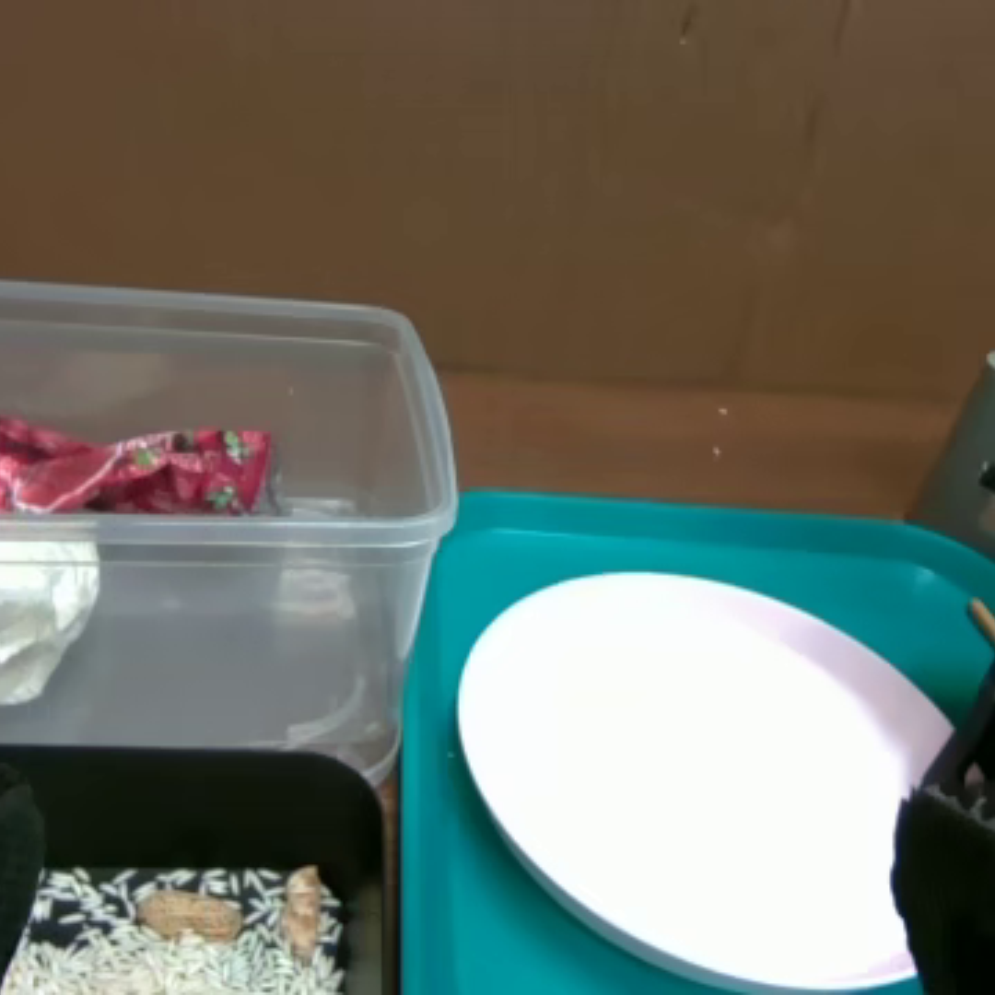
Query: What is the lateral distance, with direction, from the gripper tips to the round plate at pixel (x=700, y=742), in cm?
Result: right 8.5 centimeters
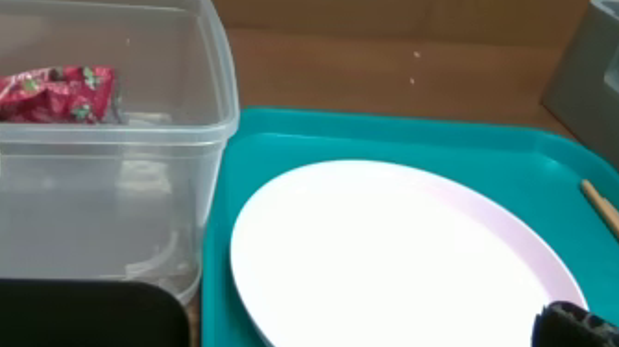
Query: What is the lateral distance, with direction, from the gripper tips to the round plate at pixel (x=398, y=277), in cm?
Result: right 8.3 centimeters
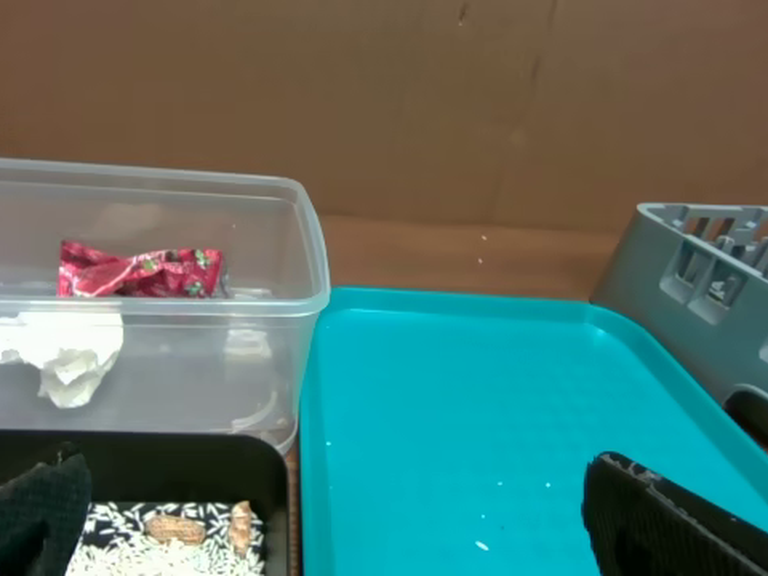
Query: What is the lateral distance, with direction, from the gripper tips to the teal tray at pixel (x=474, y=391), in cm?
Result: right 9.8 centimeters
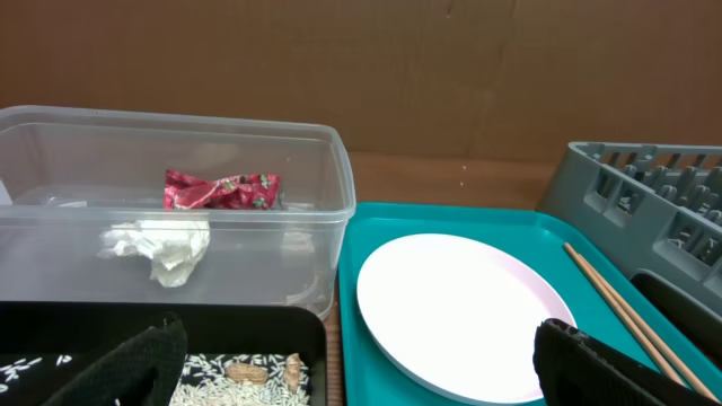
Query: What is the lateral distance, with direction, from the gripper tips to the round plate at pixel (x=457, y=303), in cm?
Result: right 8.7 centimeters
